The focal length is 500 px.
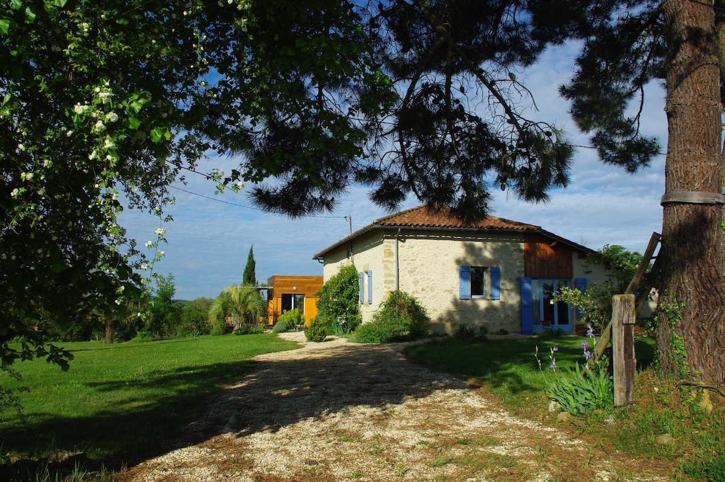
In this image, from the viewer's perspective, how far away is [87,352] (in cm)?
1478

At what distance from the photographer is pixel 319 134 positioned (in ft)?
15.5

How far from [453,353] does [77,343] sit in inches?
672

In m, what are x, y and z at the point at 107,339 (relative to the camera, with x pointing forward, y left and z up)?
(20.55, 10.48, -4.04)

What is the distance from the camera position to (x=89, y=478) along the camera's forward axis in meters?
3.57

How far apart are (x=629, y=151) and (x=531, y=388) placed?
415 centimetres

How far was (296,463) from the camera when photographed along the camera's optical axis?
4086 mm

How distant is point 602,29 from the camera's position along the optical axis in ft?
24.7

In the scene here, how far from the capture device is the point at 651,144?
7852 millimetres

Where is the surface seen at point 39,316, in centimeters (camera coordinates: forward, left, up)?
(313, 203, -48)

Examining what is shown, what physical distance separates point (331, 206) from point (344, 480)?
3.57 m

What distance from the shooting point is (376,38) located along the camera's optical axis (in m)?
6.84

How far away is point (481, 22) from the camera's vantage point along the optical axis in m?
7.08

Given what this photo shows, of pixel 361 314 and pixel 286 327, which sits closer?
pixel 361 314

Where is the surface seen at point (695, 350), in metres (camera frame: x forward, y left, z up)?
(4.72, -3.15, -1.03)

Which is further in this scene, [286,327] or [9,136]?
[286,327]

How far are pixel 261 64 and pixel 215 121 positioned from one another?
0.99 metres

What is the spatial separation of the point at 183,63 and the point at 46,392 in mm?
5837

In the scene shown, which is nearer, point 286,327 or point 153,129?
point 153,129

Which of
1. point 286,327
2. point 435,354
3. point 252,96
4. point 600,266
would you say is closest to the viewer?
point 252,96

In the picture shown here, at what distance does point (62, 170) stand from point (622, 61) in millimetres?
7973

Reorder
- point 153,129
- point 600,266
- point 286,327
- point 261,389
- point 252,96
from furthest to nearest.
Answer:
point 286,327 > point 600,266 > point 261,389 > point 252,96 > point 153,129

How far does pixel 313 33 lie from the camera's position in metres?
4.59
